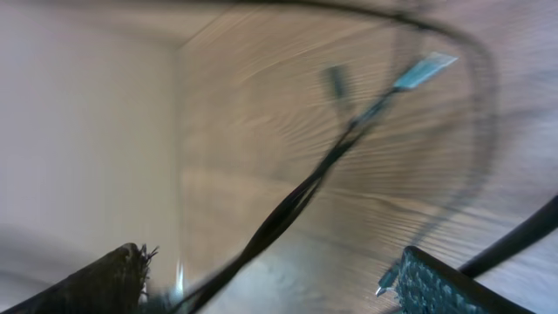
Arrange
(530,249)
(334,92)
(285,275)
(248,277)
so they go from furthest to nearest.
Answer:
(248,277)
(285,275)
(334,92)
(530,249)

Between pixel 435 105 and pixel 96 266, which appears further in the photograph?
pixel 435 105

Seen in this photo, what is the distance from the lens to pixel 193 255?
81.4 cm

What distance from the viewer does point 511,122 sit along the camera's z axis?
24.7 cm

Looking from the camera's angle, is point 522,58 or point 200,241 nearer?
point 522,58

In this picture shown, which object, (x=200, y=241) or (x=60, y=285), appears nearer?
(x=60, y=285)

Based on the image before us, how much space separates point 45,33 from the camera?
27.13 inches

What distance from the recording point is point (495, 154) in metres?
0.26

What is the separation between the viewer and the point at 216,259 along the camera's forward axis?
0.70 meters

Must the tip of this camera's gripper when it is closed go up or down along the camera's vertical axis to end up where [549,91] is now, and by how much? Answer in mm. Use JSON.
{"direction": "up", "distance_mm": 87}

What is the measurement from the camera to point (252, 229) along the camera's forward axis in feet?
1.88

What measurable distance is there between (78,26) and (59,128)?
0.27 metres

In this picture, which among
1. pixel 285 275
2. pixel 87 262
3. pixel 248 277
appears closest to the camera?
pixel 285 275

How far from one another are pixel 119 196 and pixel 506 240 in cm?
85.2

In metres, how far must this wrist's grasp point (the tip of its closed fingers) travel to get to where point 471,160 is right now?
0.26

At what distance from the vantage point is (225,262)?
66.3 cm

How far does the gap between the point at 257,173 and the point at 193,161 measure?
1.042 feet

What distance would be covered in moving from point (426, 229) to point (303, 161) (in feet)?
0.67

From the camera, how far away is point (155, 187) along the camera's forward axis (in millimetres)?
859

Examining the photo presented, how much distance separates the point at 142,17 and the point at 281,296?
2.365ft

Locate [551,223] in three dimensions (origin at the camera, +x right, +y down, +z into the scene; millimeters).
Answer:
(224, 55, 228)

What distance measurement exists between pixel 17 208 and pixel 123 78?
16.20 inches

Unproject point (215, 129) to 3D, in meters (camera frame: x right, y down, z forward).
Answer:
(-0.148, -0.064, 0.694)

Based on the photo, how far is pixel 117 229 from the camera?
79.2cm

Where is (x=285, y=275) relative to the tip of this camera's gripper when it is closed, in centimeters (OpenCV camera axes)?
(1.6, 17.3, 39.6)

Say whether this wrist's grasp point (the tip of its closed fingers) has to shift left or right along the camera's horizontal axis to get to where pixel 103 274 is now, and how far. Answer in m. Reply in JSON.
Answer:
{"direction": "left", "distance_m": 0.044}

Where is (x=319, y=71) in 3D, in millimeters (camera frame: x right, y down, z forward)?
(65, -126, 426)
